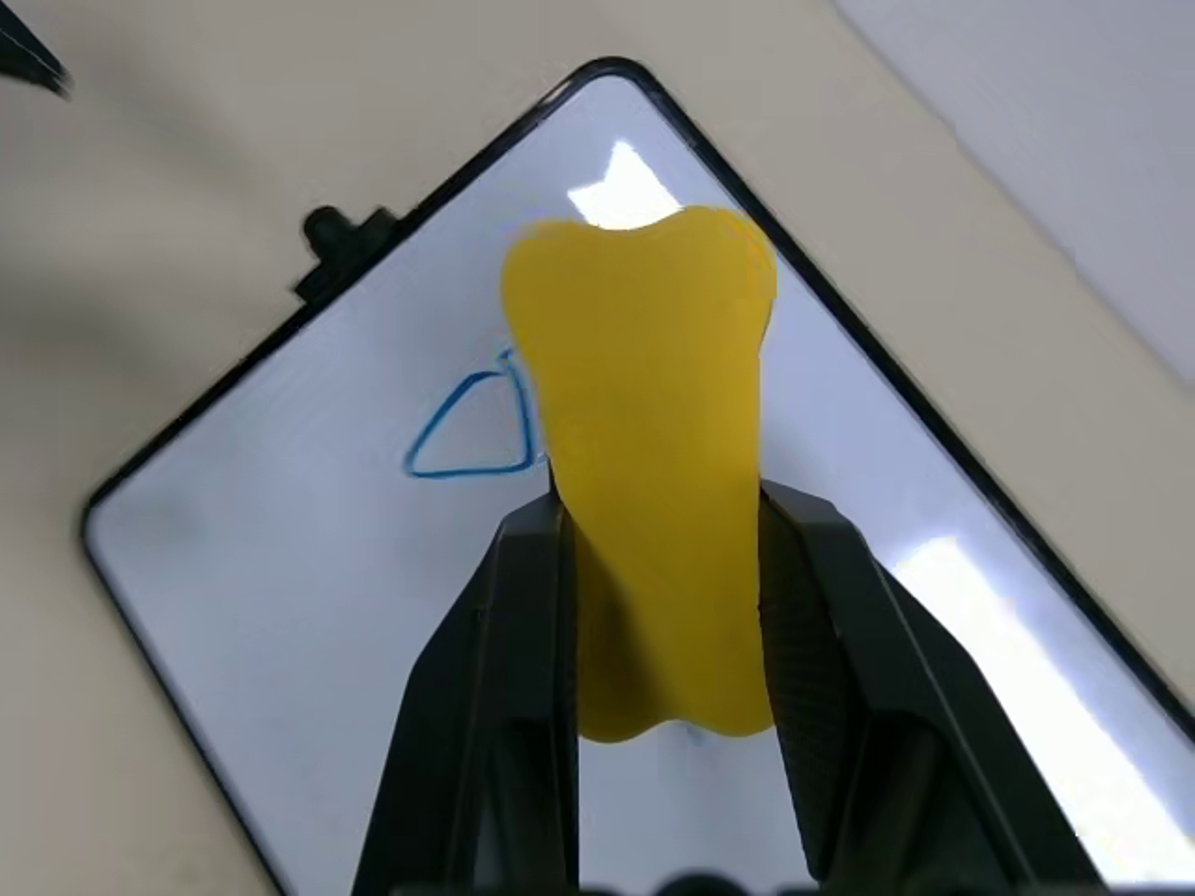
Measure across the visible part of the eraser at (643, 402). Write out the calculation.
Physical size ≈ 6.4 cm
Edge pixels: (636, 228), (657, 722)
Size in the image = √((657 - 636)² + (722 - 228)²) = 494 px
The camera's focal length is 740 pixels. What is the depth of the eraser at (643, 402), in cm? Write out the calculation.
Distance = focal length × physical size / size in the image = 740 × 6.4 / 494 = 9.6 cm
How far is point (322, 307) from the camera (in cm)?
20.6
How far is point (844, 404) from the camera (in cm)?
18.3
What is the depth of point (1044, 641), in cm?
16.9
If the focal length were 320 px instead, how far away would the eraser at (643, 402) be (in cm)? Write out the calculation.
Distance = focal length × physical size / size in the image = 320 × 6.4 / 494 = 4.1 cm
